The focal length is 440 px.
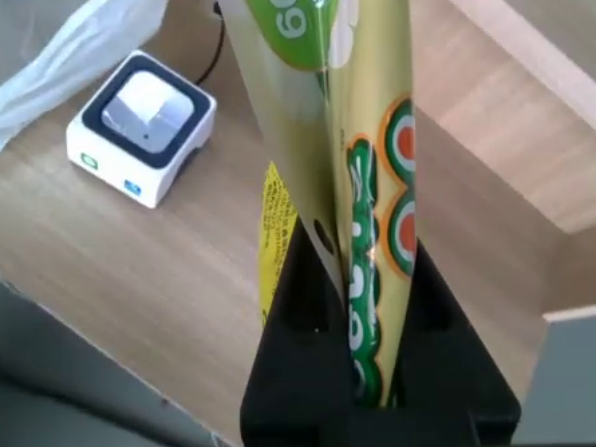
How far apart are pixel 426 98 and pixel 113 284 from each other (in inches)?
17.55

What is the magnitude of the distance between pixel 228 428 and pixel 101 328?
14.9 centimetres

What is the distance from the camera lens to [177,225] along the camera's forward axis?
450 millimetres

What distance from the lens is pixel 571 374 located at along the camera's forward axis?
1.447 metres

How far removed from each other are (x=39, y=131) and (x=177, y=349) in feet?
0.827

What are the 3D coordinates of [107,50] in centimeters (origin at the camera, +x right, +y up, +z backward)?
(-19.4, 17.8, -44.7)

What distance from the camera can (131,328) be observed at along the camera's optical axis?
1.335 feet

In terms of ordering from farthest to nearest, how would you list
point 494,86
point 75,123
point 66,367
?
point 66,367 > point 494,86 > point 75,123

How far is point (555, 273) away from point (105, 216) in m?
0.578

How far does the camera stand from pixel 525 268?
1.946 feet

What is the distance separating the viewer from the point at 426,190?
57.7 centimetres

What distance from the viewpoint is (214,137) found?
49.6cm

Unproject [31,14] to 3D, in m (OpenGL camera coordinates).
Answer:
(-0.278, 0.219, -0.457)

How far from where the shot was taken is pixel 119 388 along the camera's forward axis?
1017 mm

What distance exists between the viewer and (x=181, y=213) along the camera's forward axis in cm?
45.6

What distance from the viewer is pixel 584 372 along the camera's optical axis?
146.7 centimetres

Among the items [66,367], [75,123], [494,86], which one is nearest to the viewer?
[75,123]

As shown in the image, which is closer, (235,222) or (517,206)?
(235,222)

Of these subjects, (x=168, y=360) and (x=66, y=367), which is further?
(x=66, y=367)

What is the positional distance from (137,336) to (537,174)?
20.75 inches

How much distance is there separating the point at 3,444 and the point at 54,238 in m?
0.799

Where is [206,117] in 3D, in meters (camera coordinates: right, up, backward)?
(-0.093, 0.111, -0.454)

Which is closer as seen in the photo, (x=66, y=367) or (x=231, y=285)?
(x=231, y=285)
